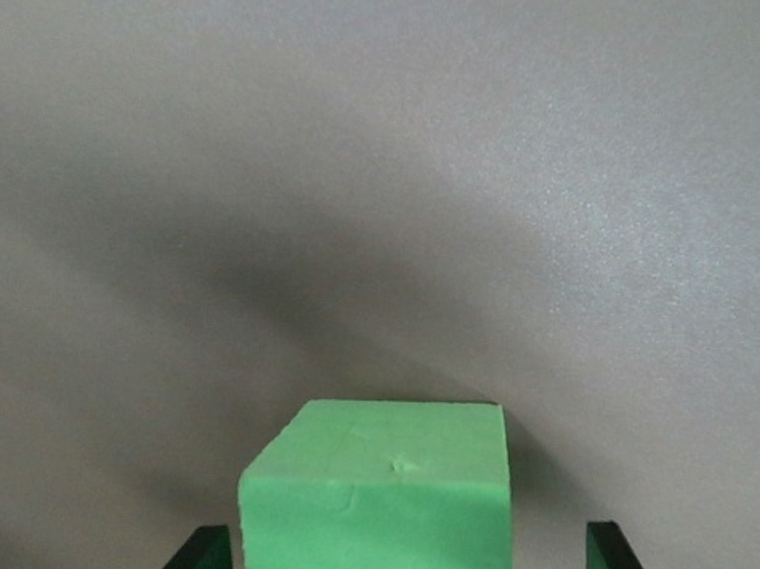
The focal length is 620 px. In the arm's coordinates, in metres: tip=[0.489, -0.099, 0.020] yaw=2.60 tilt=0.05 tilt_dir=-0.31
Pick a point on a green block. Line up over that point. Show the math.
Green block: at (377, 504)
Spot straight below the gripper: (410, 532)
Error right in the image ≈ -0.003 m
Error up in the image ≈ 0.024 m
Image right, in the arm's axes = (cos(yaw), sin(yaw)) = (cos(2.60), sin(2.60)) = (-0.857, 0.516)
Image up, in the arm's axes = (-sin(yaw), cos(yaw)) = (-0.516, -0.857)
Move = error right · image right + error up · image up = -0.003 · (-0.857, 0.516) + 0.024 · (-0.516, -0.857) = (-0.010, -0.022) m
New position = tip + move = (0.489, -0.099) + (-0.010, -0.022) = (0.479, -0.121) m
Length of the move = √((-0.010)² + (-0.022)²) = 0.024 m
Lined up before the move (within 0.02 m)? 0.024 ≥ 0.02, so no
